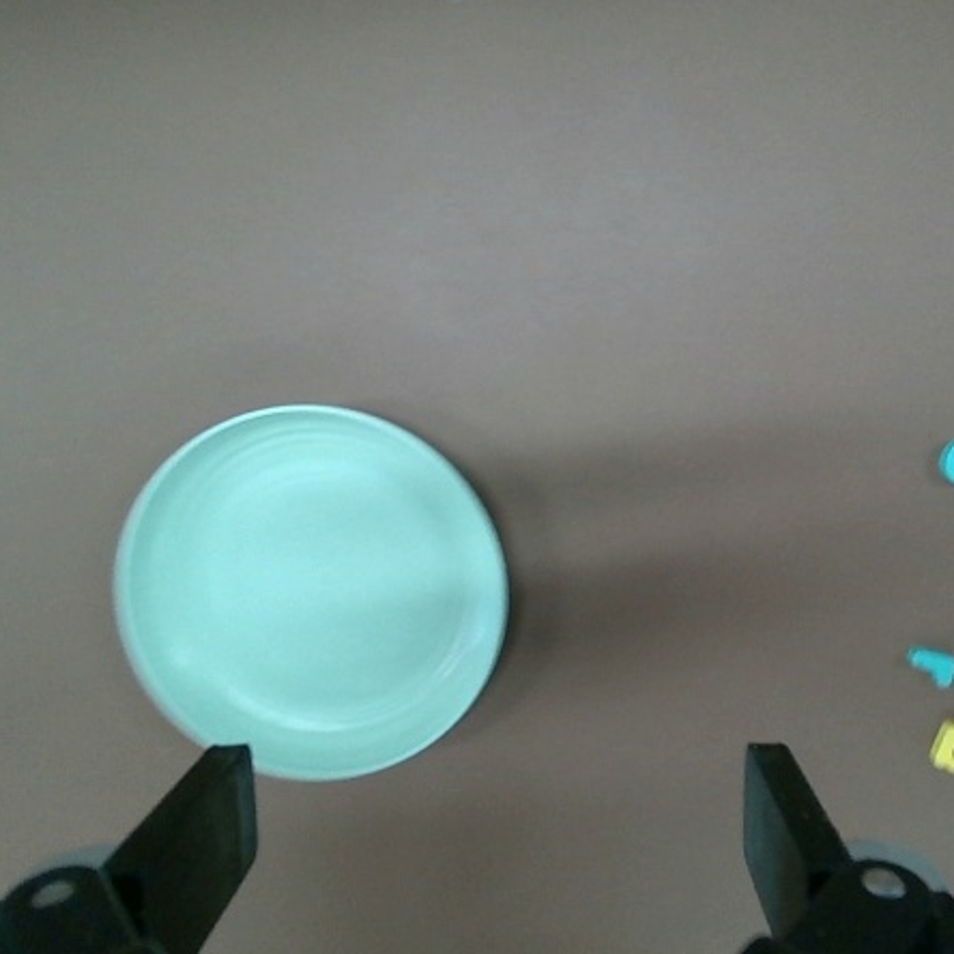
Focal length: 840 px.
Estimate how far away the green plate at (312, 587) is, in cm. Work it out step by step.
Actual size ≈ 19.9 cm
Edge pixels: (117, 593), (506, 593)
Apparent size = 506 − 117 = 389 px
Depth = focal length × actual size / apparent size = 840 × 19.9 / 389 = 43.0 cm
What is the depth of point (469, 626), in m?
0.44
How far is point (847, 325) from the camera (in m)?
0.43
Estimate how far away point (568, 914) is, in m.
0.47
